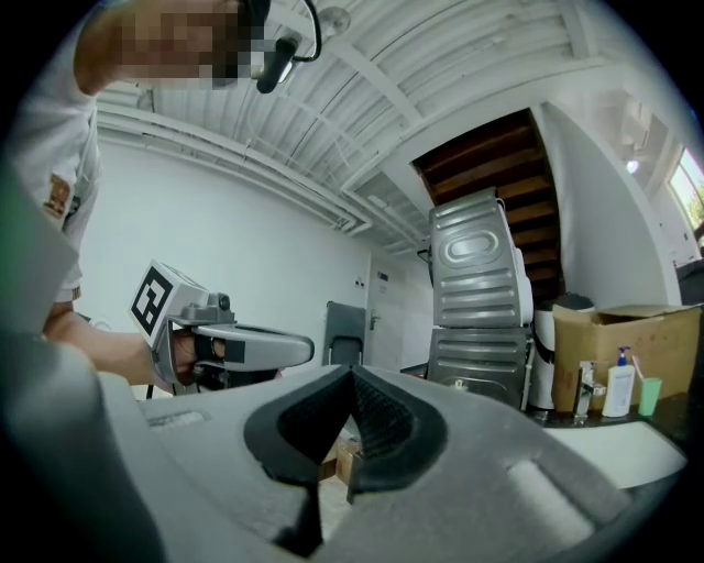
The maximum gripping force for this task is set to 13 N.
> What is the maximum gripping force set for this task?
13 N
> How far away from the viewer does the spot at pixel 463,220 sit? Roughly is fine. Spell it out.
Ninety-two centimetres
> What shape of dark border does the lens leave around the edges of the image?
The lens leaves a rounded, dark vignette, most visible in the corners.
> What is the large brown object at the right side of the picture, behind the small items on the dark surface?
A cardboard box
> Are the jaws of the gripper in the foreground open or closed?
The tips of the gripper's jaws appear to be together, so it looks closed.
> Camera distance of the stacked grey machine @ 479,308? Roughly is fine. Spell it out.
Seventy-five centimetres
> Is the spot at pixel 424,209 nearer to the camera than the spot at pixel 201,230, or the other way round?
The spot at pixel 201,230
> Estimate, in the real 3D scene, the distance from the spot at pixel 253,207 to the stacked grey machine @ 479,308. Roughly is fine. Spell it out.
Two hundred thirty-nine centimetres
